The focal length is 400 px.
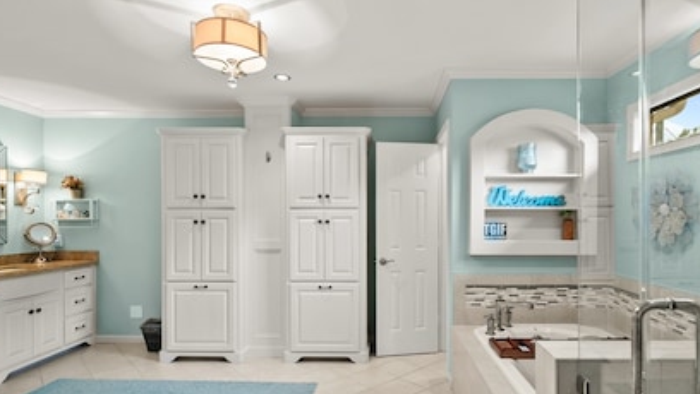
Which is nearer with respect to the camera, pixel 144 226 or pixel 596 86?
pixel 596 86

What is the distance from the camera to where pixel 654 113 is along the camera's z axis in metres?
0.97

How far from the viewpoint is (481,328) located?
283 centimetres

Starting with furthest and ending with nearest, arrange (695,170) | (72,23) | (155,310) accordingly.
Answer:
(155,310)
(72,23)
(695,170)

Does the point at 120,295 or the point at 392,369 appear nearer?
the point at 392,369

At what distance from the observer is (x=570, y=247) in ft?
9.43

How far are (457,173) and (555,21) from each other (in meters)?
1.20

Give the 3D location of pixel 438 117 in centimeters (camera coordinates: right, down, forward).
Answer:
(93, -80, 411)

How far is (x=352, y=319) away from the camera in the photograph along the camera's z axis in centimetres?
364

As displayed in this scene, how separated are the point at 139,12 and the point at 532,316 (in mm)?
3241

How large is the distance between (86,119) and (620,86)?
16.6 feet

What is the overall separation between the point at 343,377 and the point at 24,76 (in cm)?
360

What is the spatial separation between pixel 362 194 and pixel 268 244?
3.47ft

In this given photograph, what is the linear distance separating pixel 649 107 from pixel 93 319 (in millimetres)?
5130

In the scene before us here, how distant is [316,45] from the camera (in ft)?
9.26

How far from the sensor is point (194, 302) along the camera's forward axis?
3.86m

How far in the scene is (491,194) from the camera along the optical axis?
9.99 ft

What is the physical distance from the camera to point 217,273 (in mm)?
3872

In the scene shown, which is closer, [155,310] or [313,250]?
[313,250]

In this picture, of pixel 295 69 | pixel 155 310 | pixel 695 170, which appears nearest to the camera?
pixel 695 170

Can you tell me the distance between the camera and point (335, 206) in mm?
3736

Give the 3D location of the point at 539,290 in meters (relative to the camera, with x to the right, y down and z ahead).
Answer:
(1.47, 0.72, 2.93)

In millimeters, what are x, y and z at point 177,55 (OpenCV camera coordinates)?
(-1199, -990, 3081)
